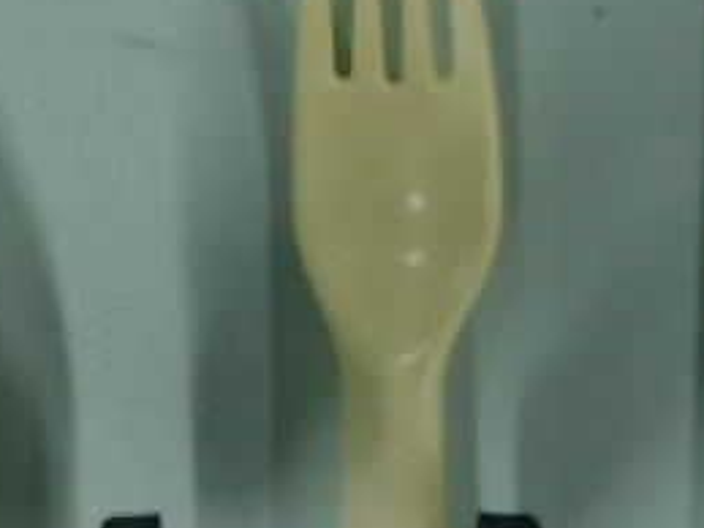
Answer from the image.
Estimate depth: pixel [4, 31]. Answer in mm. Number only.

154

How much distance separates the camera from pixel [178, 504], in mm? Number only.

172

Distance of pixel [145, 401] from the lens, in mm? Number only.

168

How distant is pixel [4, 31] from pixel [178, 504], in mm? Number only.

67

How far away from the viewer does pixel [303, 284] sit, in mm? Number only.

165

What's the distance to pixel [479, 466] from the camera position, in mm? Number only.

172

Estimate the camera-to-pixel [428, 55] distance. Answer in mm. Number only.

156

